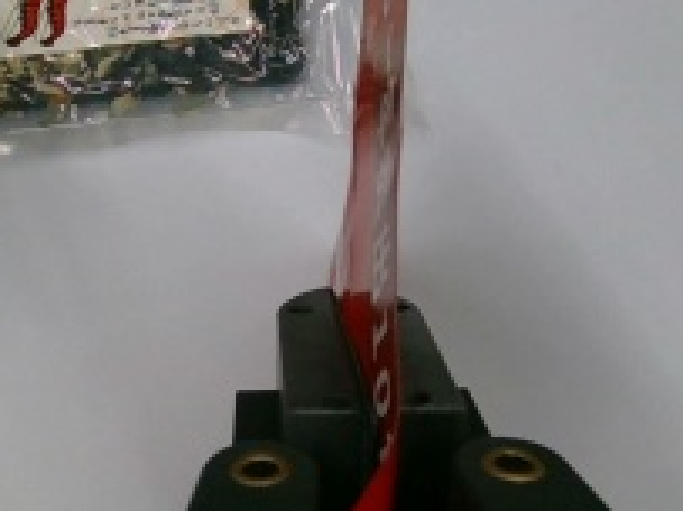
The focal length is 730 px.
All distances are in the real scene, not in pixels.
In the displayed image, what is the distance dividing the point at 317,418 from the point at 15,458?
24.5 cm

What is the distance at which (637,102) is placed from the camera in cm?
35.5

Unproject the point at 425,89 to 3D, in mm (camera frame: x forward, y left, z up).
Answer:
(353, -39, 78)

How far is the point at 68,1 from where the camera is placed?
342 mm

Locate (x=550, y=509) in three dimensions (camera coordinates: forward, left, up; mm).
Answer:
(65, -18, -22)

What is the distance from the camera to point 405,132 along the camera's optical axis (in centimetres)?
34.3

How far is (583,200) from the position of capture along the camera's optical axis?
13.10 inches

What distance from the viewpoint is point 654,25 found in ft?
1.22

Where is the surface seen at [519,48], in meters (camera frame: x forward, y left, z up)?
(0.365, -0.084, 0.099)

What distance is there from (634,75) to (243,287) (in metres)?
0.21

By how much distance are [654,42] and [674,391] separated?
0.17m

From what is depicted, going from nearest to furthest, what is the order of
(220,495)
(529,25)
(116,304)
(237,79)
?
(220,495) < (116,304) < (237,79) < (529,25)

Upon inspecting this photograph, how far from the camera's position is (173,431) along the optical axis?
0.932 ft

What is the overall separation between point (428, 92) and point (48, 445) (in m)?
0.23

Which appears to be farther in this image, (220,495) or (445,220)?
(445,220)

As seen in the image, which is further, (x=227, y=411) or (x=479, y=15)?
(x=479, y=15)

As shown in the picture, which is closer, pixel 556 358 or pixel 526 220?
pixel 556 358

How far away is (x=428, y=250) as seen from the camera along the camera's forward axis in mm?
320

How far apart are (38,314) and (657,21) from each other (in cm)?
32.2

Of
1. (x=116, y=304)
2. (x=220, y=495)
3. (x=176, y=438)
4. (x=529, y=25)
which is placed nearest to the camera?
(x=220, y=495)

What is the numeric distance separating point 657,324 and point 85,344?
23.7 centimetres

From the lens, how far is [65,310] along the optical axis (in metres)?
0.30

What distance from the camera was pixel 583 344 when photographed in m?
0.30
